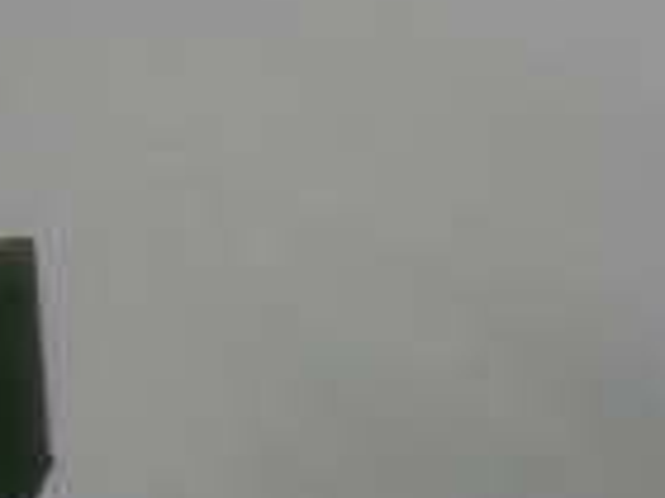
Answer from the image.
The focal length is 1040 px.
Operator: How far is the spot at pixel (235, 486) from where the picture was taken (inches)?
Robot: 7.8
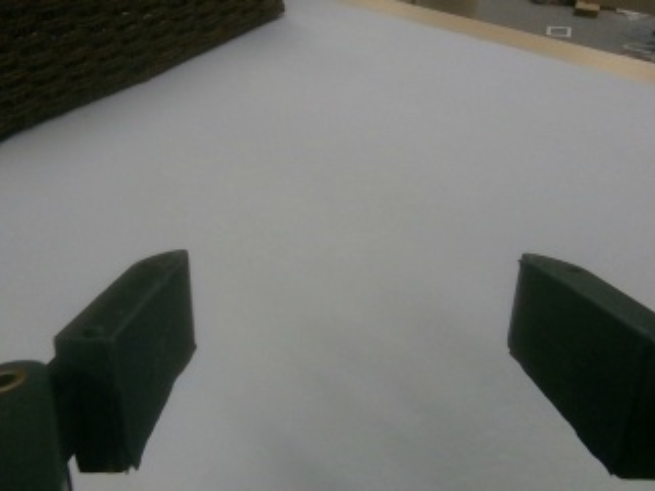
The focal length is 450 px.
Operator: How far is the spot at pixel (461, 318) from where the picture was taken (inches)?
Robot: 8.5
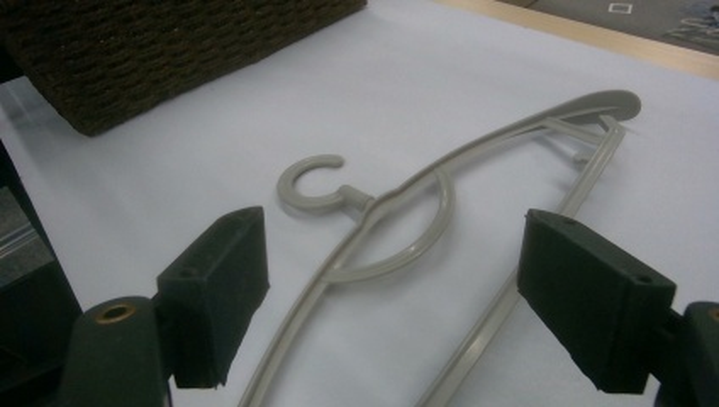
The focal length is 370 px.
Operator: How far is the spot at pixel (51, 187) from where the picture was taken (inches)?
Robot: 12.2
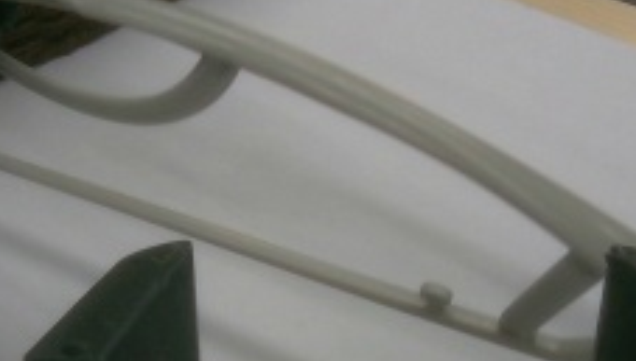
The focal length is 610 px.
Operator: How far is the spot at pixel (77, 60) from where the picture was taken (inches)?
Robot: 15.6
